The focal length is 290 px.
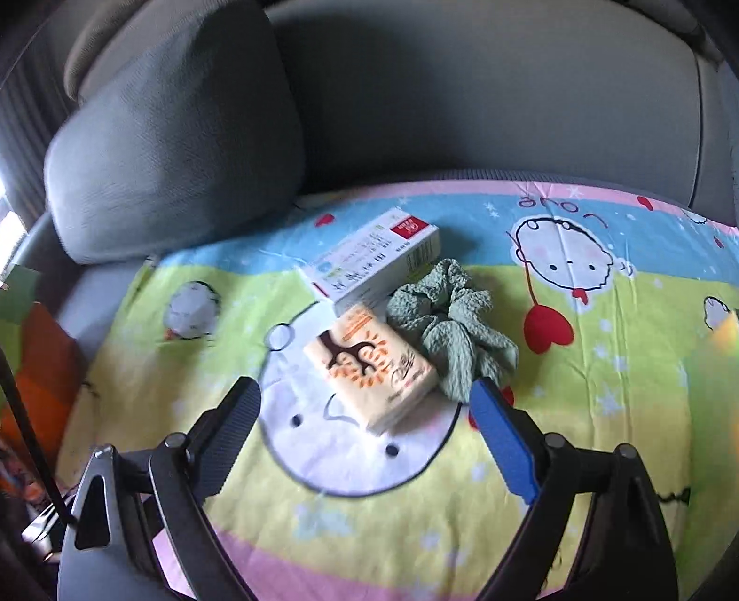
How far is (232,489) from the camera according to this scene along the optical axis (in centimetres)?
15.0

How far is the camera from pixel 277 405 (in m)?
0.185

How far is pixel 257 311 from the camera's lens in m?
0.251

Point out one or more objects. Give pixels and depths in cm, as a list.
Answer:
- green scrunchie (449, 324): 16.5 cm

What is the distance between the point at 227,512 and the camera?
13.9 cm

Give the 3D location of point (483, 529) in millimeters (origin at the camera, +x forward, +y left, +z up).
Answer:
(109, -61, -123)

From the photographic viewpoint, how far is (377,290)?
8.36 inches

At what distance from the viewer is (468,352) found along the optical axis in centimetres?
14.8

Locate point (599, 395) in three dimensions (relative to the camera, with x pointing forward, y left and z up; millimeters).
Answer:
(132, -146, -60)

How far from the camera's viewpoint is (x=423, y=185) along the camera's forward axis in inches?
12.71

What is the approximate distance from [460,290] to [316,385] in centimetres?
11.6

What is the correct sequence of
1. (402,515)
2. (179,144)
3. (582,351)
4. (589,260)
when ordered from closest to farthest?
(402,515)
(582,351)
(589,260)
(179,144)

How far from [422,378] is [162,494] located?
12.8cm

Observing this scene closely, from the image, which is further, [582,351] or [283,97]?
[283,97]

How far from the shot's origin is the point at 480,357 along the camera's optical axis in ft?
0.487

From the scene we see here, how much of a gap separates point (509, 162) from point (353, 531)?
1.437 ft

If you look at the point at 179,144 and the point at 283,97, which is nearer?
the point at 179,144

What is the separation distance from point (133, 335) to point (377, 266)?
28.4cm
